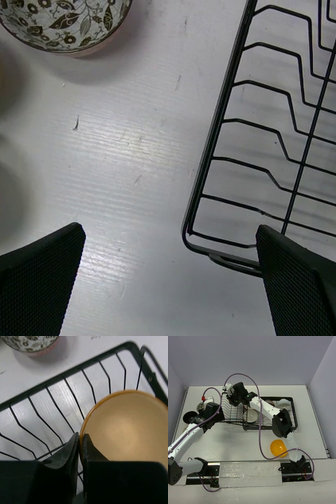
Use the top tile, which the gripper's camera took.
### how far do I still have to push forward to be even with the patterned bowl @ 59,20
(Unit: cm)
For the fingertips to be even with the patterned bowl @ 59,20, the arm must advance 22.7 centimeters.

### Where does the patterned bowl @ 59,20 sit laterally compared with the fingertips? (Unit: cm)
In the left-right direction, the patterned bowl @ 59,20 is displaced from the claw by 11.2 centimeters to the left.

